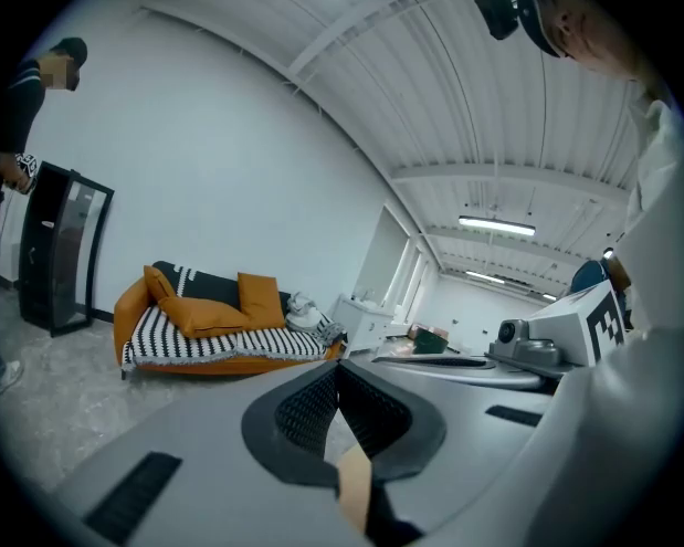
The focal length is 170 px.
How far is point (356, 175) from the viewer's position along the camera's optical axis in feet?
6.898

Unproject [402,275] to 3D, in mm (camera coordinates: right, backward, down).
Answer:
(1468, -3916, 52)

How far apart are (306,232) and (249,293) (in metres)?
0.894

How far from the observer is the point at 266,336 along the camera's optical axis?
1.195 meters

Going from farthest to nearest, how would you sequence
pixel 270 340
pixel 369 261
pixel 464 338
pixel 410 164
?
pixel 464 338
pixel 369 261
pixel 410 164
pixel 270 340

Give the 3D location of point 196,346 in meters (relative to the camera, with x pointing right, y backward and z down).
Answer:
(-0.832, -0.724, 0.417)

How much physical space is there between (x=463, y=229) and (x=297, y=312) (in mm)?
3691

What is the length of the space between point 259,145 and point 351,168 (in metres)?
1.220

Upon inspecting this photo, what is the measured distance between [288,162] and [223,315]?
4.944 feet

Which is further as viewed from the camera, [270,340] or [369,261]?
[369,261]

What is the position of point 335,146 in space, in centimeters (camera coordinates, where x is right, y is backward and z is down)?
(-7.5, -176.3, -155.8)

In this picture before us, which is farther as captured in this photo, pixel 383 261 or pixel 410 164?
pixel 383 261

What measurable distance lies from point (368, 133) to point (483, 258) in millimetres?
4322

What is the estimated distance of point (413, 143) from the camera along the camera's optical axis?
1.707 m

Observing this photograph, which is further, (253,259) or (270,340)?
(253,259)

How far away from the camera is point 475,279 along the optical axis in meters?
4.959

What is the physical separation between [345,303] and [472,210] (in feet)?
8.794

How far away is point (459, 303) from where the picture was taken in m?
5.206

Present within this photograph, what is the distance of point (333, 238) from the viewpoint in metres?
2.086

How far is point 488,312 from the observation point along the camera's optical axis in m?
4.522

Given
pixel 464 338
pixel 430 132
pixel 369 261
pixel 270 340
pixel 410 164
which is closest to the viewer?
pixel 270 340

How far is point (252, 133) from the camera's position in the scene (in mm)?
1142

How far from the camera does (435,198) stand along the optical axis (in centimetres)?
260.4
